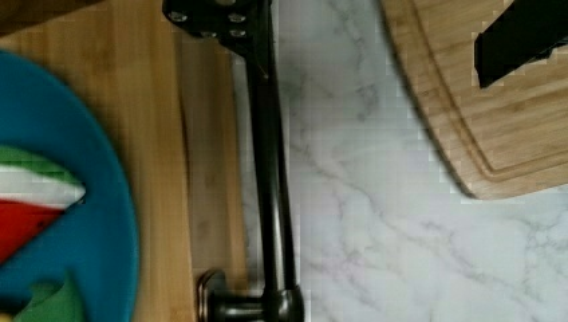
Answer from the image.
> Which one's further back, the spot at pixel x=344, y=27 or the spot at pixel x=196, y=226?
The spot at pixel x=344, y=27.
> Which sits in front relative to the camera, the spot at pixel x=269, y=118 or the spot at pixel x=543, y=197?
The spot at pixel x=269, y=118.
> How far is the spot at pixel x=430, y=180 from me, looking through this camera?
34.5 cm.
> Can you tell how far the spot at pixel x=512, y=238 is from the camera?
33.3 cm.
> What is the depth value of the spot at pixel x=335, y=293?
35.1 cm.
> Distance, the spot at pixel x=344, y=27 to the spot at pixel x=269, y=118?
13.9 cm.
